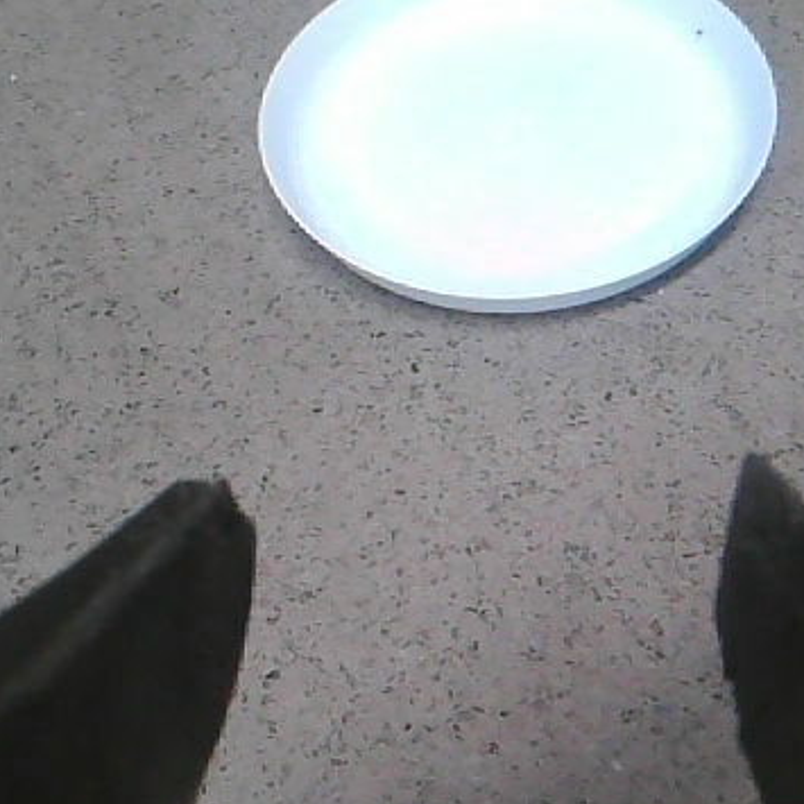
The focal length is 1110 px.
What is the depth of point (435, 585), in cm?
30.9
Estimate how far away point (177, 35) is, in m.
0.467
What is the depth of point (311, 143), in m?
0.410
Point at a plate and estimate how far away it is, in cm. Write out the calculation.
Location: (517, 123)
Edges: (259, 129), (775, 129)
Span in pixels = 775 − 259 = 516 px
Real span ≈ 18.3 cm
Distance = focal length × real span / span in pixels = 1110 × 18.3 / 516 = 39.4 cm
